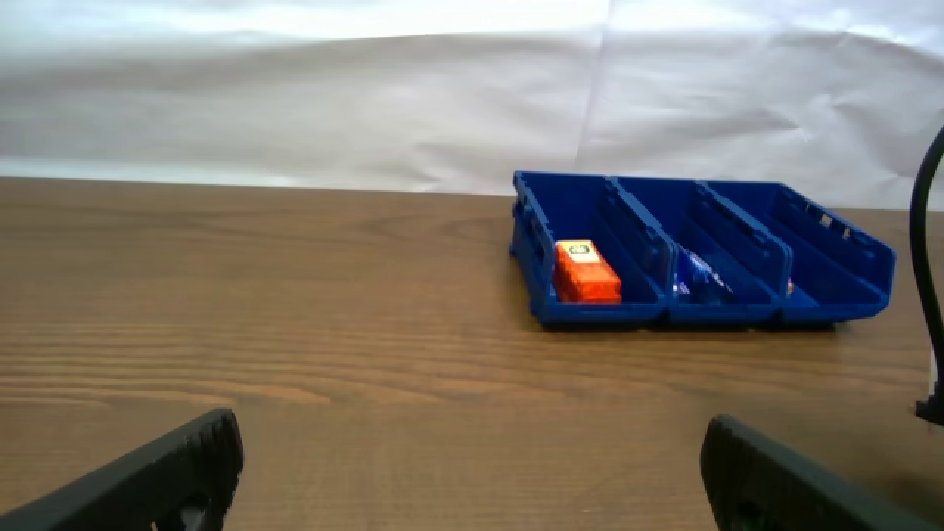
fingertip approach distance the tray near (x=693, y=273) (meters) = 0.324
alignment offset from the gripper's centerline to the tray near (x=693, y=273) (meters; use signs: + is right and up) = [+0.189, -0.124]
